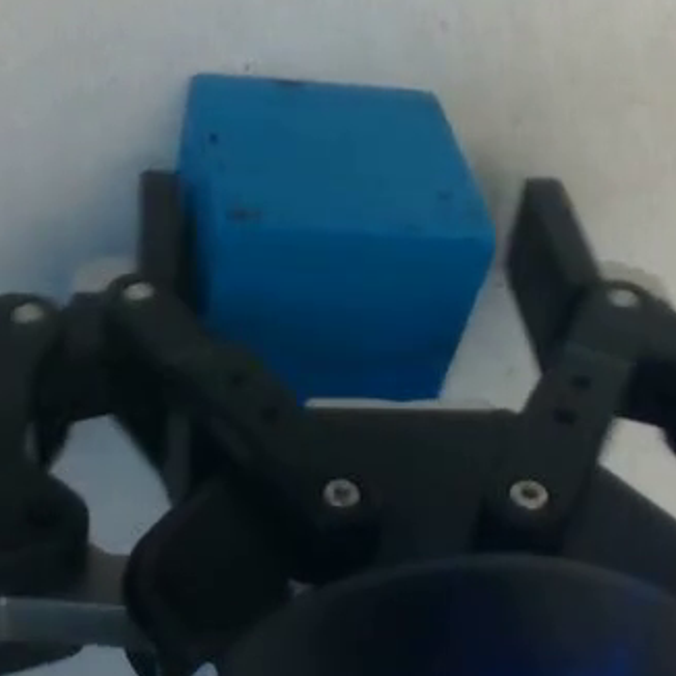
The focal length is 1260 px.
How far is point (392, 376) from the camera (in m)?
0.234
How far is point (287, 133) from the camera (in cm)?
23.2
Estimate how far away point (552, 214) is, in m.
0.219
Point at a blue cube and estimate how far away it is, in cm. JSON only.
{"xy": [343, 227], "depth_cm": 21.3}
